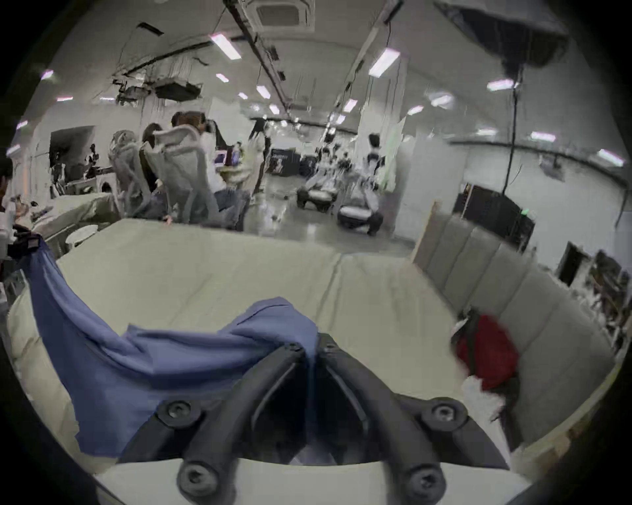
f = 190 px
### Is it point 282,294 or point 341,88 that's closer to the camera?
Point 282,294

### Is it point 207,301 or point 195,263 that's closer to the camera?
Point 207,301

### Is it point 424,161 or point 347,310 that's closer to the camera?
Point 347,310

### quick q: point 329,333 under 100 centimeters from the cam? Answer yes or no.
Yes

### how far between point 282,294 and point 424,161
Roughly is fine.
~290 centimeters

